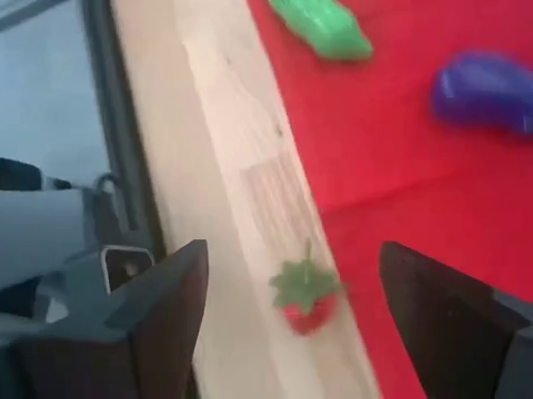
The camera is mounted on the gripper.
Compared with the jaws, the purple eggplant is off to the right.
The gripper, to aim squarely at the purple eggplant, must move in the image up.
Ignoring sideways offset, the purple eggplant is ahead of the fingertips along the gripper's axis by 9.9 cm.
